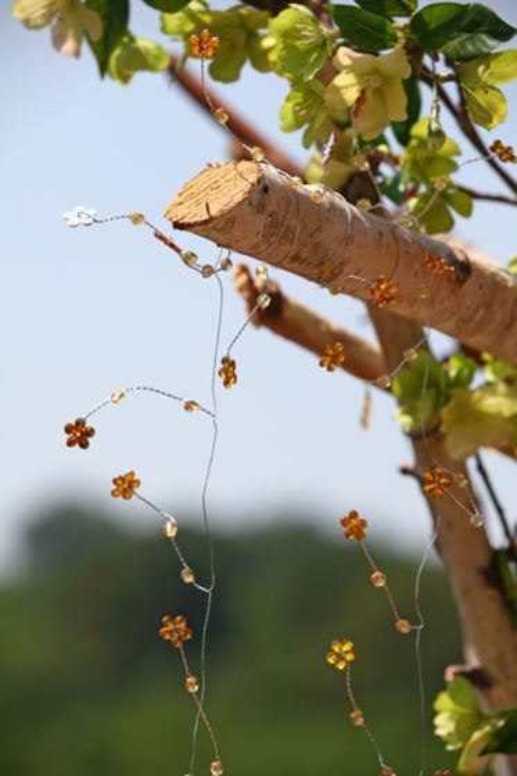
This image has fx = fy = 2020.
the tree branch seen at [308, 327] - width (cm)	1.9
